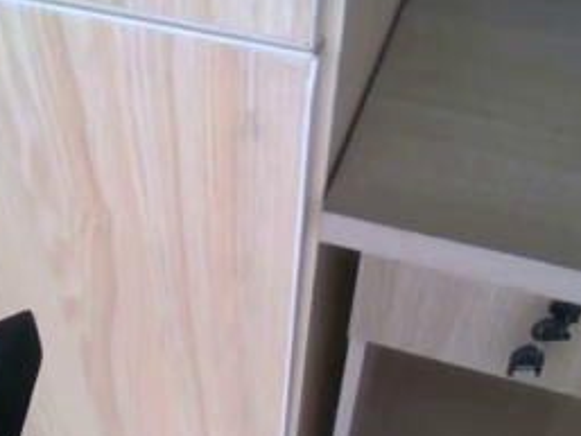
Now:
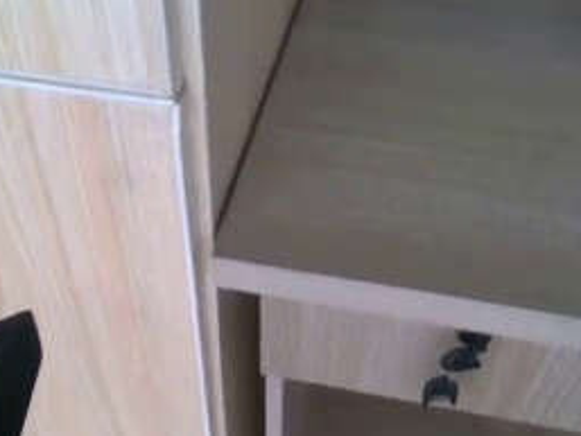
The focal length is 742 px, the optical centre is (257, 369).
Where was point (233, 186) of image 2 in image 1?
[344, 150]
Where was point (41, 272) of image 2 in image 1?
[154, 218]
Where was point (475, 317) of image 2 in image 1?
[570, 287]
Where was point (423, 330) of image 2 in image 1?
[516, 298]
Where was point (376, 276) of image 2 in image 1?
[478, 241]
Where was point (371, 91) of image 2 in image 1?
[478, 72]
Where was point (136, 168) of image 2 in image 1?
[265, 118]
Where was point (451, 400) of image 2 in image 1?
[535, 372]
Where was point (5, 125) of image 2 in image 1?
[148, 69]
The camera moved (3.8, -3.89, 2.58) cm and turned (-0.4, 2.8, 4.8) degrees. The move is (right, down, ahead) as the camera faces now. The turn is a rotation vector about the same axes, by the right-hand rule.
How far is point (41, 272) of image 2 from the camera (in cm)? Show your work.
In image 1: (154, 218)
Lens distortion: small
Corrected for the turn = (154, 218) rotated by (0.4, -2.8, -4.8) degrees = (104, 222)
Parallax in x = 104 - 41 = 63 px
Pixels from centre = 104 - 257 = -153 px
Depth = (focal length * move right - pixels from centre * move ahead) / parallax = (742 * 3.8 - (-153) * 2.58) / 63 = (2819.6 - (-394.74)) / 63 = 3214.34 / 63 = 51.0 cm
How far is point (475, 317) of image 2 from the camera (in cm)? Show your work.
In image 1: (570, 287)
Lens distortion: small
Corrected for the turn = (570, 287) rotated by (0.4, -2.8, -4.8) degrees = (520, 259)
Parallax in y = 259 - 317 = -58 px
Pixels from centre = 259 - 369 = -110 px
Depth = (focal length * move down - pixels from centre * move ahead) / parallax = (742 * (-3.89) - (-110) * 2.58) / (-58) = (-2886.38 - (-283.8)) / (-58) = -2602.58 / (-58) = 44.9 cm
